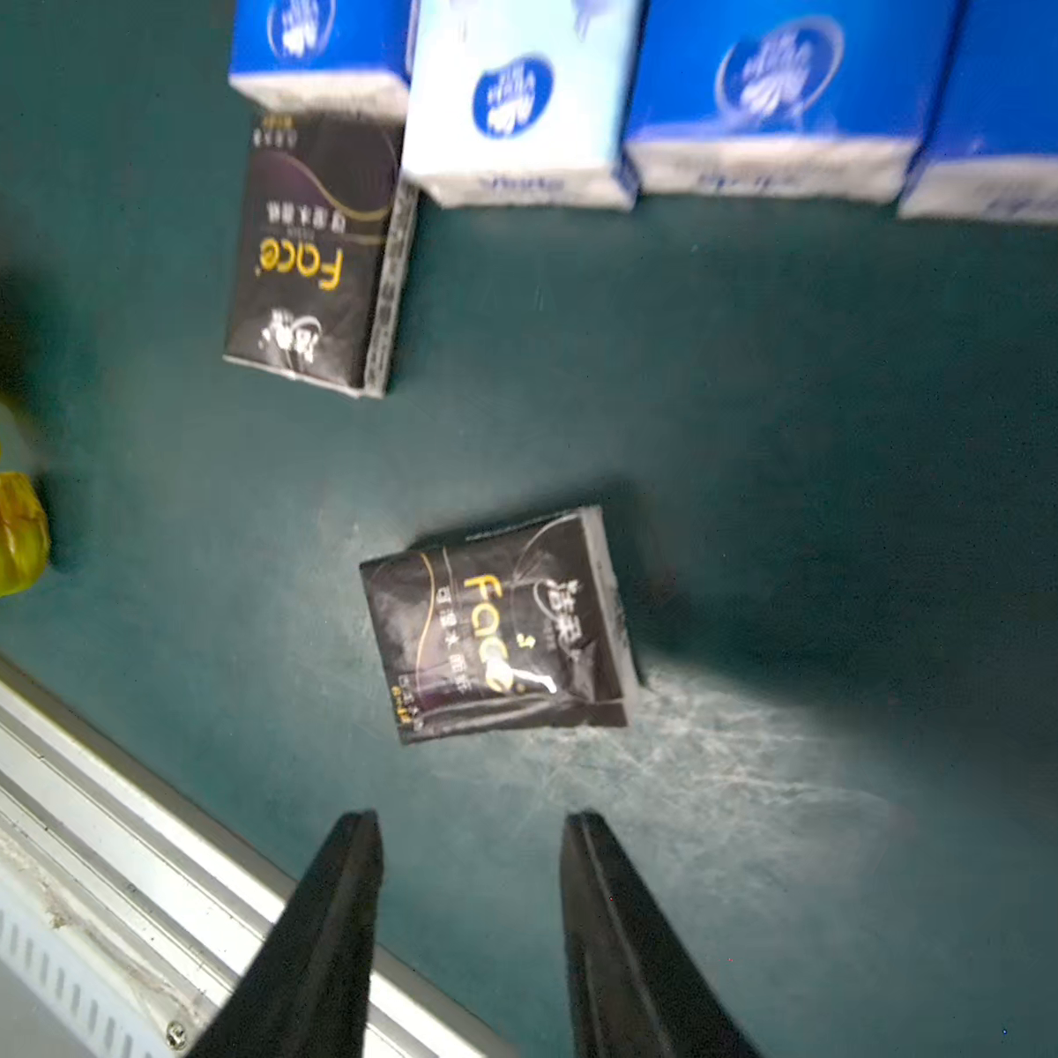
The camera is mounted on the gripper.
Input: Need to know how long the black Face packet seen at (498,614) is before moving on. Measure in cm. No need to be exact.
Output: 6 cm
